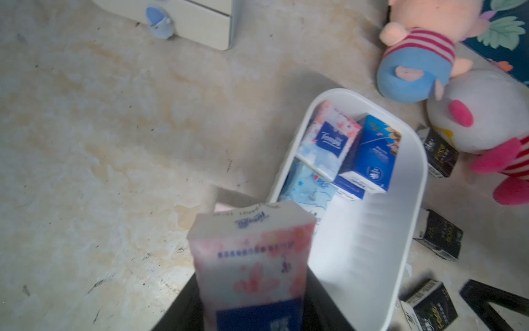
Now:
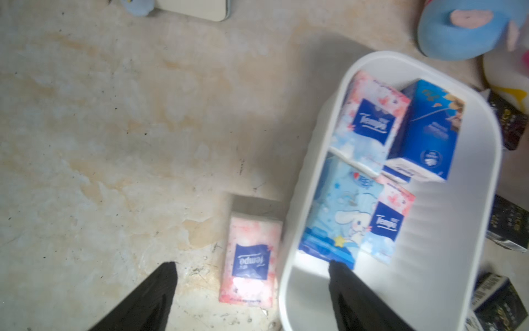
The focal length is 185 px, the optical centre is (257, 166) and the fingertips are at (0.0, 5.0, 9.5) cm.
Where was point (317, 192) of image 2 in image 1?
[284, 187]
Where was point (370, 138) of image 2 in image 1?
[328, 151]
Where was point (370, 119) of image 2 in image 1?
[329, 136]
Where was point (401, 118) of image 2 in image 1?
[352, 139]
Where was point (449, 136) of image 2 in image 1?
[388, 158]
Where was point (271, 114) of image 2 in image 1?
[257, 126]
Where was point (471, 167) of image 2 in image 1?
[407, 184]
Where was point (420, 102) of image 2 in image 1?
[367, 131]
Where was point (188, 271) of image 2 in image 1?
[173, 249]
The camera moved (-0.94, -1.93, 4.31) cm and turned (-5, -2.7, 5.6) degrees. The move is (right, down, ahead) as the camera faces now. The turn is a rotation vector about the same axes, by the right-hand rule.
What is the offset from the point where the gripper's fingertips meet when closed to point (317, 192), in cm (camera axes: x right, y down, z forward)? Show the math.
Same point in image 1: (284, 187)
Lens distortion: small
With the camera's turn undone = (284, 187) rotated by (5, 2.7, -5.6) degrees = (294, 168)
Shift in y = 168 − 192 = -24 px
Pixels from centre = 168 − 166 = 2 px
Depth = (focal length × move down − pixels from centre × move ahead) / shift = (185 × (-1.93) − 2 × 4.31) / (-24) = (-357.05 − 8.62) / (-24) = -365.67 / (-24) = 15.2 cm
Right of the camera = (x − centre x) × depth / focal length = (317 − 257) × 15.2 / 185 = 4.9 cm
Down from the camera = (y − centre y) × depth / focal length = (192 − 166) × 15.2 / 185 = 2.1 cm
Offset = (right, down, depth) − fingertips = (4.9, 2.1, 15.2) − (0.0, 5.0, 9.5) = (4.9, -2.9, 5.7) cm
Between the fingers? no
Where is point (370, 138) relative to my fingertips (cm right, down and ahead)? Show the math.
Same point in image 1: (328, 151)
Lens distortion: small
With the camera's turn undone = (328, 151) rotated by (5, 2.7, -5.6) degrees = (336, 127)
Shift in x = 336 − 370 = -34 px
Pixels from centre = 336 − 257 = 79 px
Depth = (focal length × move right − pixels from centre × move ahead) / shift = (185 × (-0.94) − 79 × 4.31) / (-34) = (-173.9 − 340.49) / (-34) = -514.39 / (-34) = 15.1 cm
Right of the camera ≈ 9.3 cm
Down from the camera ≈ -2.1 cm
Offset = (right, down, depth) − fingertips = (9.3, -2.1, 15.1) − (0.0, 5.0, 9.5) = (9.3, -7.1, 5.6) cm
Between the fingers? no
